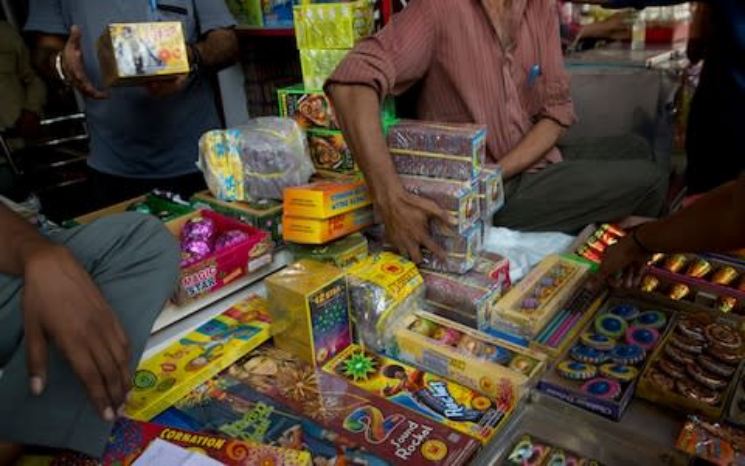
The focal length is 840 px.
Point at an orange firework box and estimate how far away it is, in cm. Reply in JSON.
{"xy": [426, 393], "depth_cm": 104.2}
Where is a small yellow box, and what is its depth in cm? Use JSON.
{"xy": [309, 311], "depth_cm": 107.8}
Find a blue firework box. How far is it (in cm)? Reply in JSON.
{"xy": [609, 356], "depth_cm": 107.7}
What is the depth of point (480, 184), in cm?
123.5
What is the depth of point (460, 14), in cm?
134.7
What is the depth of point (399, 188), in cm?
119.6
